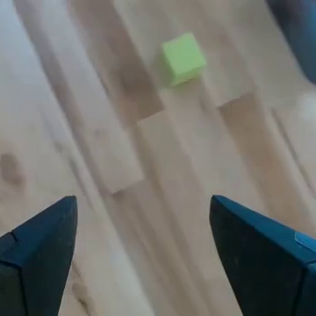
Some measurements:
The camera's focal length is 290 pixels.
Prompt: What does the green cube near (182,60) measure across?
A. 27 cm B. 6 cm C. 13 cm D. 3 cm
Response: D.

